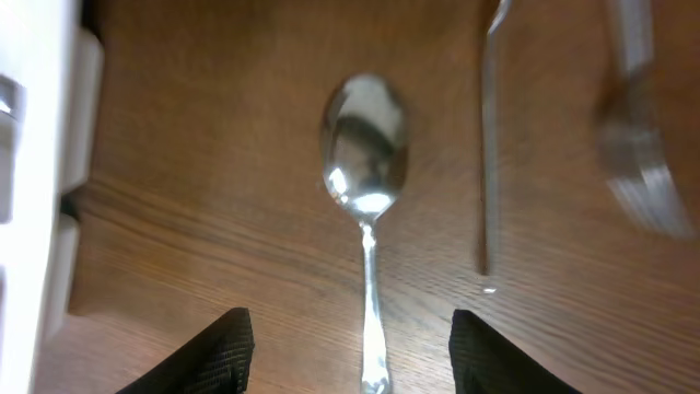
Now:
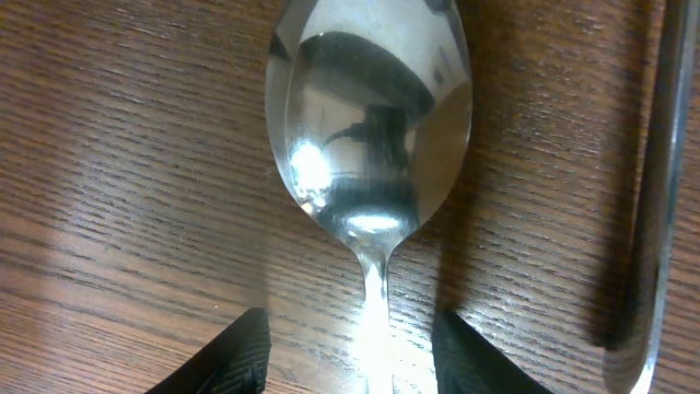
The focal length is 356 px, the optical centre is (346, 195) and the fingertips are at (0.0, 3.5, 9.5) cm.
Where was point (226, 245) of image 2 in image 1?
[294, 222]
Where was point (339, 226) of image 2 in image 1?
[352, 210]
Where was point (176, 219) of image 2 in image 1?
[269, 208]
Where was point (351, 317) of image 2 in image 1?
[356, 260]
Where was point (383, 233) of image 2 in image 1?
[372, 213]
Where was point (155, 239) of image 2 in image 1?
[257, 218]
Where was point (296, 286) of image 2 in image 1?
[329, 243]
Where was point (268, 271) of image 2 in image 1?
[315, 235]
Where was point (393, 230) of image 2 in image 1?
[376, 212]
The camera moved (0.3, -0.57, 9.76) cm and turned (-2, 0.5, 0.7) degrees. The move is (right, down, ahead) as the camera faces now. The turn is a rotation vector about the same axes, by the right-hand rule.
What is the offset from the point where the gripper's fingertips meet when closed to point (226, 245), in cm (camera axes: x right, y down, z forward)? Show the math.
Match in image 1: (294, 222)
Lens distortion: small
Without the rotation = (294, 222) rotated by (2, -0.5, -0.7) degrees = (291, 210)
Parallax in x = 291 − 226 = 65 px
Pixels from centre = 291 − 346 = -55 px
Depth = (focal length × move right − pixels from centre × move ahead) / parallax = (356 × 0.3 − (-55) × 9.76) / 65 = (106.8 − (-536.8)) / 65 = 643.6 / 65 = 9.9 cm
Right of the camera = (x − centre x) × depth / focal length = (226 − 346) × 9.9 / 356 = -3.3 cm
Down from the camera = (y − centre y) × depth / focal length = (245 − 195) × 9.9 / 356 = 1.4 cm
Offset = (right, down, depth) − fingertips = (-3.3, 1.4, 9.9) − (0.0, 3.5, 9.5) = (-3.3, -2.1, 0.4) cm
Between the fingers? maybe
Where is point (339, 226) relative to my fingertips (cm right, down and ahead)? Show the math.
Match in image 1: (352, 210)
Lens distortion: small
Without the rotation = (352, 210) rotated by (2, -0.5, -0.7) degrees = (349, 198)
Parallax in y = 198 − 226 = -28 px
Pixels from centre = 198 − 195 = 3 px
Depth = (focal length × move down − pixels from centre × move ahead) / parallax = (356 × (-0.57) − 3 × 9.76) / (-28) = (-202.92 − 29.28) / (-28) = -232.2 / (-28) = 8.3 cm
Right of the camera = (x − centre x) × depth / focal length = (339 − 346) × 8.3 / 356 = -0.2 cm
Down from the camera = (y − centre y) × depth / focal length = (226 − 195) × 8.3 / 356 = 0.7 cm
Offset = (right, down, depth) − fingertips = (-0.2, 0.7, 8.3) − (0.0, 3.5, 9.5) = (-0.2, -2.8, -1.2) cm
Between the fingers? no
